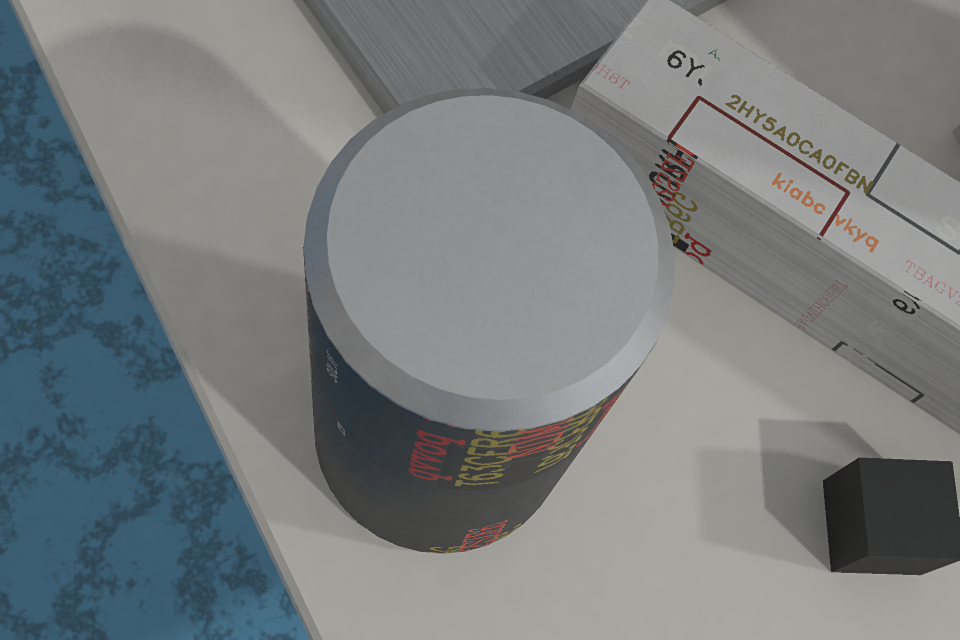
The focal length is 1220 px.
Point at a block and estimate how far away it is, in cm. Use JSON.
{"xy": [892, 516], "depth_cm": 30.4}
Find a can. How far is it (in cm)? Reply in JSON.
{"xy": [474, 309], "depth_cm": 20.7}
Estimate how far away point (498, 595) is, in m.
0.311
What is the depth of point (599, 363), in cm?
20.6
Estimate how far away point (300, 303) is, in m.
0.334
